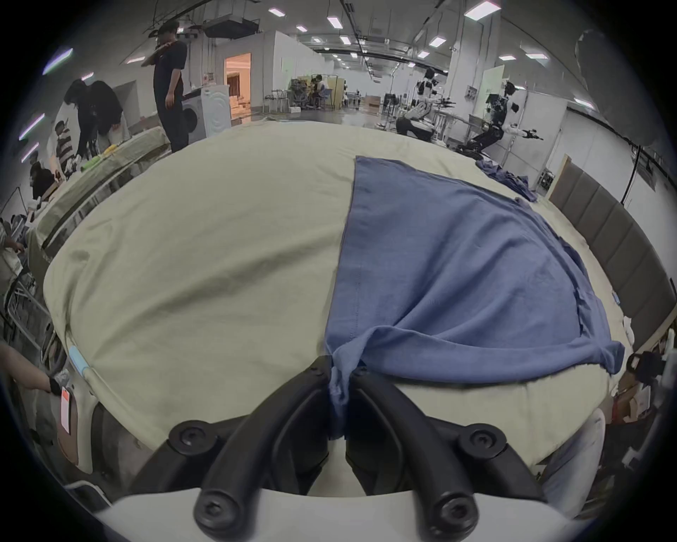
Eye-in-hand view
farther one between the spot at column 261, row 154 and the spot at column 482, row 225 - the spot at column 261, row 154
the spot at column 482, row 225 → the spot at column 318, row 421 length - 337mm
measured depth of the spot at column 470, row 333 - 135mm
which farther the spot at column 312, row 354 or the spot at column 467, row 309 - the spot at column 467, row 309
Distance (the spot at column 261, row 154, the spot at column 312, row 354) - 446mm
camera range to the spot at column 318, row 421 - 76mm
range to the spot at column 270, row 259 - 177mm
